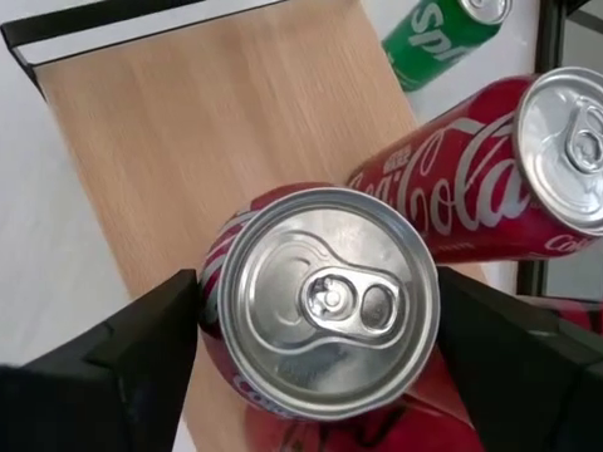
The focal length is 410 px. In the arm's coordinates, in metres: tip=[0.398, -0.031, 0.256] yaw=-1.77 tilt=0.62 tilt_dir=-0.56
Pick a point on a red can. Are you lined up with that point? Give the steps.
Red can: at (322, 303)
Going straight down, the gripper lands at: (313, 295)
Gap right in the image ≈ -0.002 m
Gap up in the image ≈ -0.002 m
Image right, in the arm's axes = (cos(yaw), sin(yaw)) = (cos(-1.77), sin(-1.77)) = (-0.198, -0.980)
Image up, in the arm's axes = (-sin(yaw), cos(yaw)) = (0.980, -0.198)
Move = gap right × image right + gap up × image up = -0.002 × (-0.198, -0.980) + (-0.002) × (0.980, -0.198) = (-0.002, 0.002) m
New position = tip + move = (0.398, -0.031) + (-0.002, 0.002) = (0.396, -0.029) m
Distance to move = √((-0.002)² + 0.002²) = 0.003 m
Lined up (within 0.02 m)? 0.003 < 0.02, so yes
